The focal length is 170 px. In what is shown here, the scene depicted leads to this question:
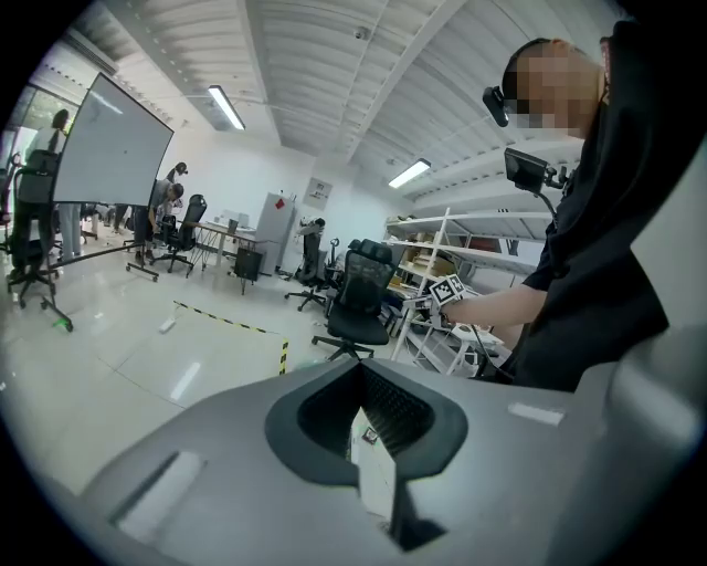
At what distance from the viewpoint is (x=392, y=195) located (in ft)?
12.525

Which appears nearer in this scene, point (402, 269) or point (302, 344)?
point (302, 344)

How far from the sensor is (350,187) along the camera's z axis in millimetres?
3420

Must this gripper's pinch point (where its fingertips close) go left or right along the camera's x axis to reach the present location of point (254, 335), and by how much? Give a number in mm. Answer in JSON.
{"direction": "left", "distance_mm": 960}

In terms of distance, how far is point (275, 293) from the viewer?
8.063ft

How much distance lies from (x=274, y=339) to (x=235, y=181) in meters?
3.526

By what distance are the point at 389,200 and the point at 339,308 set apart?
3.317 m

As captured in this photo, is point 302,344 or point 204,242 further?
point 204,242

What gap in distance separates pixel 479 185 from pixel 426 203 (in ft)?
4.673

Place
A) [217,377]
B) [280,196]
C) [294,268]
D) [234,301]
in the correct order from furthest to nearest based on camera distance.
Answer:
[294,268]
[280,196]
[234,301]
[217,377]

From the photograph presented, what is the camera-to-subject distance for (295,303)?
2399 mm

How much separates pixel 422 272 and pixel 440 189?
7.614 ft

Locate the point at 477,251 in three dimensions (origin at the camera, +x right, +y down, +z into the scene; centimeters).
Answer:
(130.3, -31.1, 154.9)

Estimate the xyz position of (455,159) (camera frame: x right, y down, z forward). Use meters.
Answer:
(1.619, -1.973, 2.130)

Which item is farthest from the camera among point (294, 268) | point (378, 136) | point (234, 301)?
point (294, 268)

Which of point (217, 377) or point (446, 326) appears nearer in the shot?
point (446, 326)

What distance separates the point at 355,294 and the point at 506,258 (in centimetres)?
154.5

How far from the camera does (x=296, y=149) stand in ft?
9.916

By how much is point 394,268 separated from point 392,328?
111.9cm

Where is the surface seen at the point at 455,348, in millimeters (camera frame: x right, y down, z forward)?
(1406, 971, 2064)

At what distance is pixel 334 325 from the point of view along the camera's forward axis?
120.7 cm

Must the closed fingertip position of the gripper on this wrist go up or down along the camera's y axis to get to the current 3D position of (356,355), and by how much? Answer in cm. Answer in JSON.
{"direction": "down", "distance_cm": 63.7}

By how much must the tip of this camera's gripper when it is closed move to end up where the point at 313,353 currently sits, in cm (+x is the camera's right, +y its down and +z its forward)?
(-41.8, 63.8, 137.0)

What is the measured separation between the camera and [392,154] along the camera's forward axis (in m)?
2.645

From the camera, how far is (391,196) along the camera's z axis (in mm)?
3813

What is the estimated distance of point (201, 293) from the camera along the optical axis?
157.3cm

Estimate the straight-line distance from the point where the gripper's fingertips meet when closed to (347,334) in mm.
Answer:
1118
